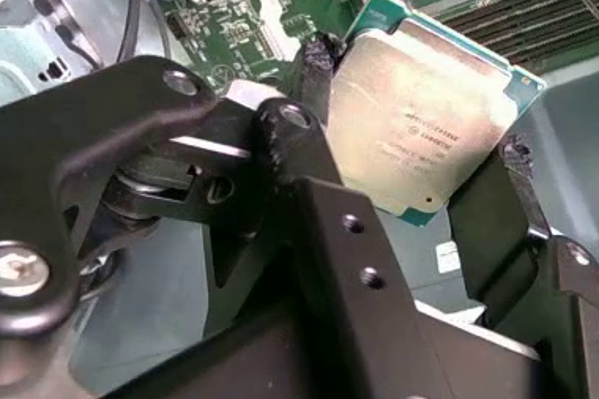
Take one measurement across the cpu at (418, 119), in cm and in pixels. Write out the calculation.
Physical span ≈ 4.2 cm
Opposite edges: (334, 71), (486, 158)
Apparent span = √((486 - 334)² + (158 - 71)²) = 175 px
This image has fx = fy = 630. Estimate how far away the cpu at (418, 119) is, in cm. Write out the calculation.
Depth = focal length × physical span / apparent span = 630 × 4.2 / 175 = 15.1 cm
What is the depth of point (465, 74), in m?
0.141
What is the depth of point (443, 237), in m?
0.264
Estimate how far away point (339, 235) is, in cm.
8.4
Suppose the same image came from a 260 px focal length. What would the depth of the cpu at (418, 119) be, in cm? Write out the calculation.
Depth = focal length × physical span / apparent span = 260 × 4.2 / 175 = 6.2 cm
